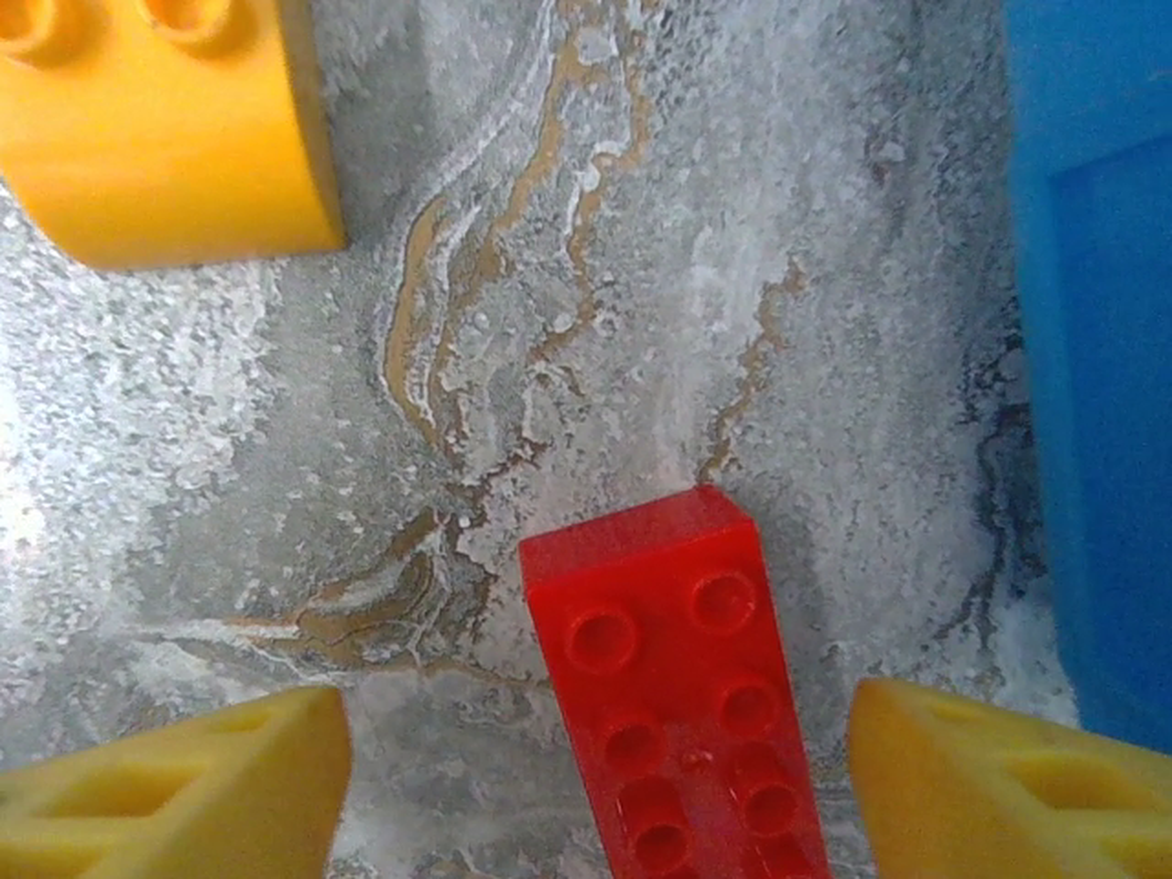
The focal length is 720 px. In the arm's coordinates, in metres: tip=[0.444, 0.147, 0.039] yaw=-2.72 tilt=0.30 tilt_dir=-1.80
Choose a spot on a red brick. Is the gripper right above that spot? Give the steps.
Red brick: at (669, 724)
Where the gripper would land: (594, 704)
Offset right in the image: about 0.010 m
Offset up in the image: about -0.003 m
Image right, in the arm's axes = (cos(yaw), sin(yaw)) = (cos(-2.72), sin(-2.72)) = (-0.912, -0.409)
Image up, in the arm's axes = (-sin(yaw), cos(yaw)) = (0.409, -0.912)
Move = offset right * image right + offset up * image up = 0.010 * (-0.912, -0.409) + (-0.003) * (0.409, -0.912) = (-0.010, -0.001) m
New position = tip + move = (0.444, 0.147) + (-0.010, -0.001) = (0.434, 0.146) m
Length of the move = sqrt((-0.010)^2 + (-0.001)^2) = 0.010 m
Lined up (within 0.02 m)? 0.010 < 0.02, so yes
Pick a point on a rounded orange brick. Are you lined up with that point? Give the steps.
Rounded orange brick: at (156, 119)
Where the gripper would land: (594, 704)
Offset right in the image: about -0.046 m
Offset up in the image: about 0.073 m
Image right, in the arm's axes = (cos(yaw), sin(yaw)) = (cos(-2.72), sin(-2.72)) = (-0.912, -0.409)
Image up, in the arm's axes = (-sin(yaw), cos(yaw)) = (0.409, -0.912)
Move = offset right * image right + offset up * image up = -0.046 * (-0.912, -0.409) + 0.073 * (0.409, -0.912) = (0.072, -0.048) m
New position = tip + move = (0.444, 0.147) + (0.072, -0.048) = (0.516, 0.099) m
Length of the move = sqrt(0.072^2 + (-0.048)^2) = 0.087 m
Lined up (within 0.02 m)? 0.087 >= 0.02, so no
